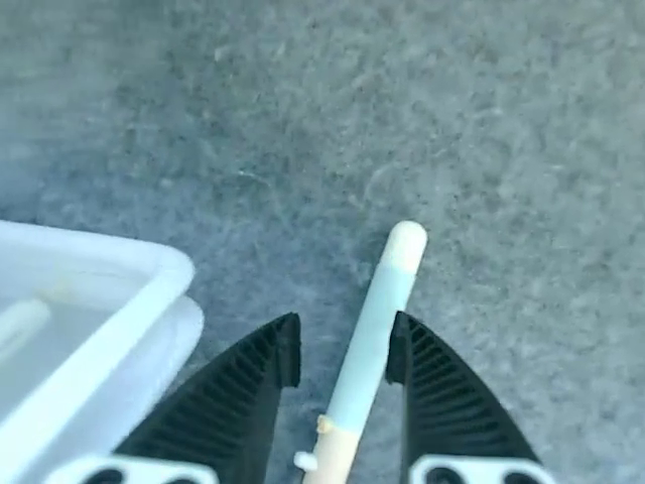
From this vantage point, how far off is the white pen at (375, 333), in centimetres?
13.9 cm
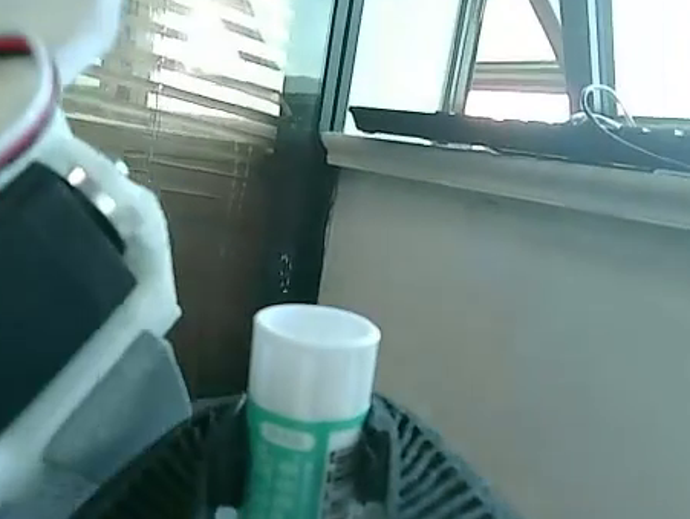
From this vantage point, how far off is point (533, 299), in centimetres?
52.2 cm
